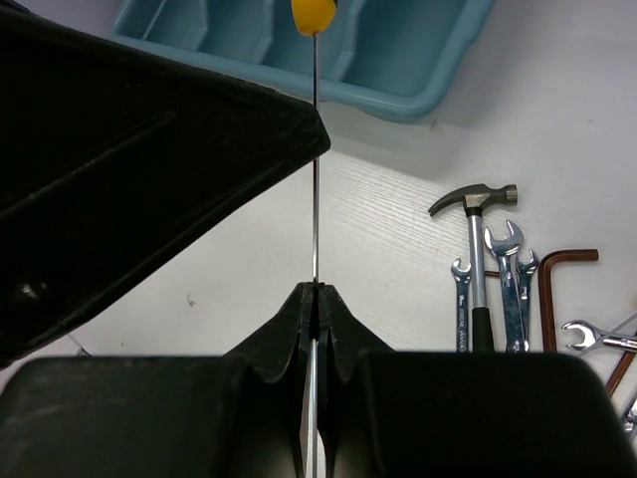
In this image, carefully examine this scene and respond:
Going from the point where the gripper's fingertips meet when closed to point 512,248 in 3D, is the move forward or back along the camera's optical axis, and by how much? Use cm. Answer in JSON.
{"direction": "forward", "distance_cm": 20.4}

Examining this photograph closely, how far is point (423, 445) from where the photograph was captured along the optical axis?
2.9 cm

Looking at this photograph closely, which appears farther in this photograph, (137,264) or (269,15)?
(269,15)

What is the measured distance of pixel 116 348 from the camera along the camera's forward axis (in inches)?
20.53

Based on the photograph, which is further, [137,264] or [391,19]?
[391,19]

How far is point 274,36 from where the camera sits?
0.488 m

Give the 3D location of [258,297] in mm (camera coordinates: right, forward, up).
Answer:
(-65, 454, -69)

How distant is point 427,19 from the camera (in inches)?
17.22

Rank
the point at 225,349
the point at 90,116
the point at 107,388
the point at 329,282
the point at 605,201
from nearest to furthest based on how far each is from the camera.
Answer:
the point at 107,388 → the point at 90,116 → the point at 605,201 → the point at 329,282 → the point at 225,349

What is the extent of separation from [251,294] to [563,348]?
1.029 feet

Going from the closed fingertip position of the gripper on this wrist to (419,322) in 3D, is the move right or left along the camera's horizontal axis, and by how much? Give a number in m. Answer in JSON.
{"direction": "right", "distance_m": 0.100}

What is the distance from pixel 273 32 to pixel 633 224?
0.433 m

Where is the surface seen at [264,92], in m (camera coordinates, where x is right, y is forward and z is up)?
(-0.012, 0.090, 0.033)

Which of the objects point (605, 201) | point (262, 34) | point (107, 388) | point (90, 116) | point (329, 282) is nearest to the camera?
point (107, 388)

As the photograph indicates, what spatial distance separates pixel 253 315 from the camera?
45.1 centimetres

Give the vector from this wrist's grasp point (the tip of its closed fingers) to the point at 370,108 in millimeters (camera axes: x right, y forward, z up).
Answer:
(51, 210, 139)

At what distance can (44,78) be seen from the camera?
7.3 centimetres

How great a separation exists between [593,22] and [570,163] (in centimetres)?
15.2

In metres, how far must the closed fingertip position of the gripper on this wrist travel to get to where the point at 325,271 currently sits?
0.280

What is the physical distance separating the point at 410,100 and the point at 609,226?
0.202 meters

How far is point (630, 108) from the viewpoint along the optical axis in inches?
13.76

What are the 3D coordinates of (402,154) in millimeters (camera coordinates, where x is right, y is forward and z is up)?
(96, 428, 90)

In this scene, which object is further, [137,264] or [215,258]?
[215,258]

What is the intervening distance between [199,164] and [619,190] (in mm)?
381

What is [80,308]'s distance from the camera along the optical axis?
0.087m

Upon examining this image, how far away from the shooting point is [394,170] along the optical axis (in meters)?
0.427

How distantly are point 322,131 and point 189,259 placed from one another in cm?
44.8
